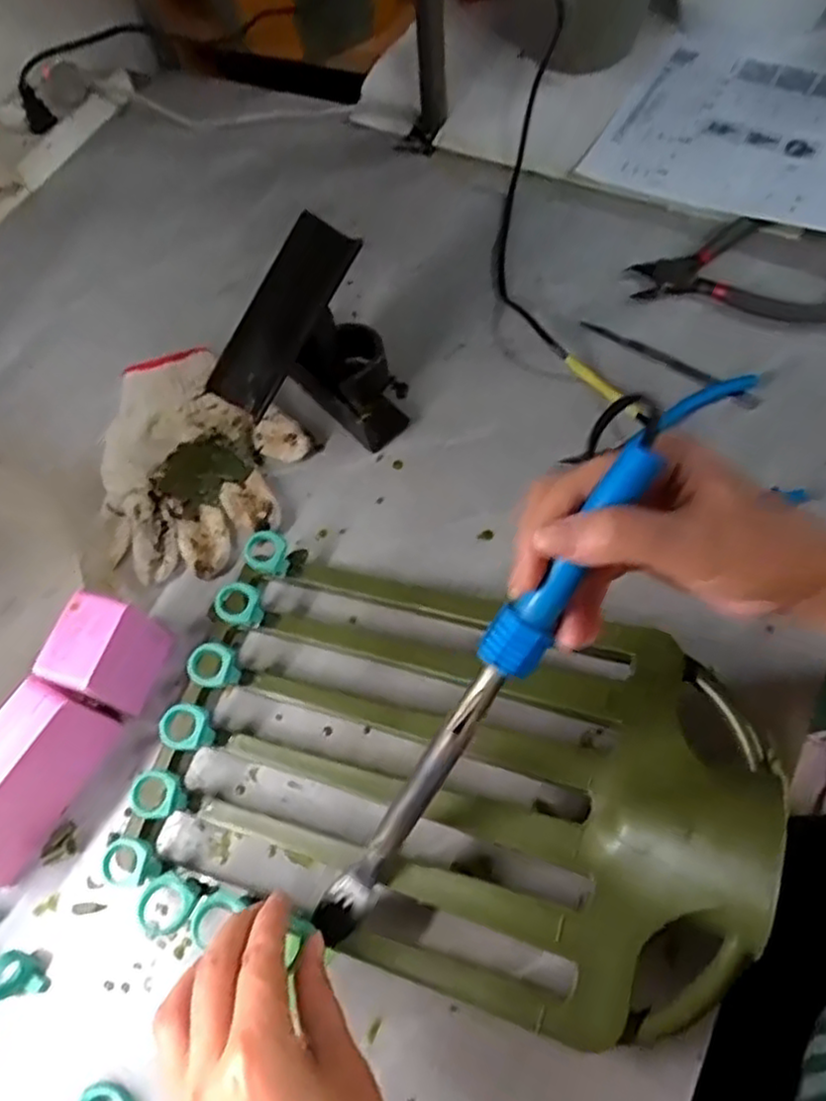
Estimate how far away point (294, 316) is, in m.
0.435
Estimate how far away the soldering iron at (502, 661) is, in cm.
32.6
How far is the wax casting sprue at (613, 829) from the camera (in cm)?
38.4
